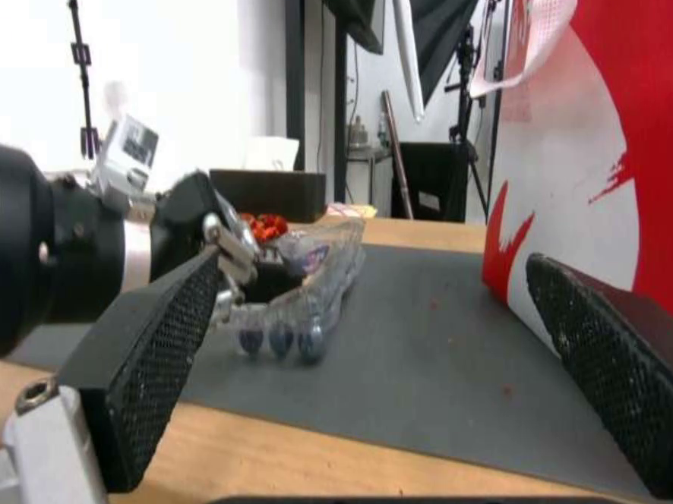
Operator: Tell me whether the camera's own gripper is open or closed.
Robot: Open, fingers spread apart
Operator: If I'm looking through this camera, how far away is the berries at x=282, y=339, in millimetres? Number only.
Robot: 279
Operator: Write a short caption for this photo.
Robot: Robot workspace seen from a gripper
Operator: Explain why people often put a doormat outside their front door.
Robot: It lets people wipe dirt and water off their shoes before coming inside.
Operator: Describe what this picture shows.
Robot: Between two black textured gripper fingers, a black and silver robot arm reaches toward a clear plastic container on a grey mat, with a red and white object standing on the right.
